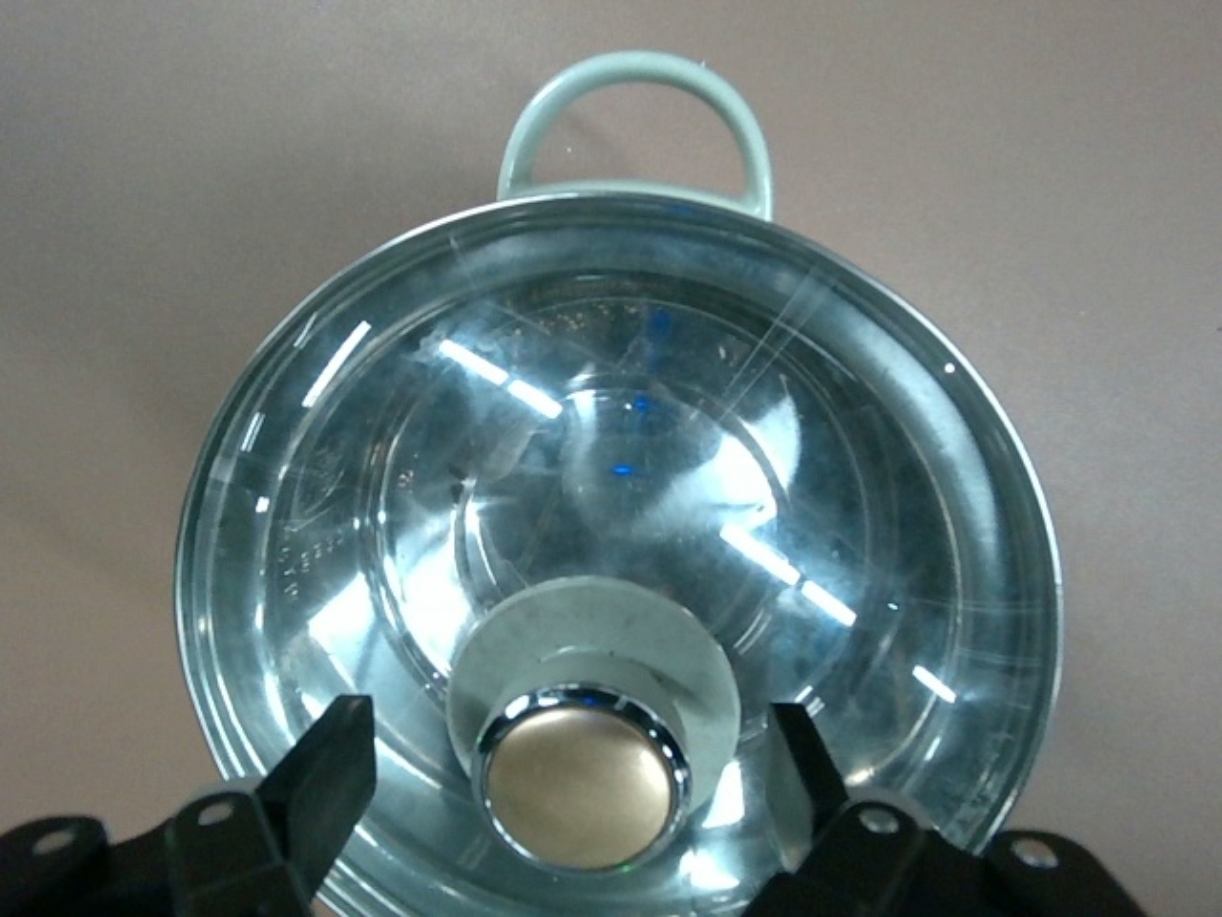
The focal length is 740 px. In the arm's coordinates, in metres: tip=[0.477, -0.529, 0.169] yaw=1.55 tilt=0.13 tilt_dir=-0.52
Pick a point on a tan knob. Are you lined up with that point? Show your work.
Tan knob: at (579, 780)
Spot straight below the gripper: (570, 746)
Offset right in the image ≈ 0.004 m
Offset up in the image ≈ 0.002 m
Image right, in the arm's axes = (cos(yaw), sin(yaw)) = (cos(1.55), sin(1.55)) = (0.021, 1.000)
Image up, in the arm's axes = (-sin(yaw), cos(yaw)) = (-1.000, 0.021)
Move = offset right × image right + offset up × image up = 0.004 × (0.021, 1.000) + 0.002 × (-1.000, 0.021) = (-0.002, 0.004) m
Goal = tip + move = (0.477, -0.529) + (-0.002, 0.004) = (0.475, -0.525) m
Distance to move = √((-0.002)² + 0.004²) = 0.004 m
Lined up (within 0.02 m)? 0.004 < 0.02, so yes
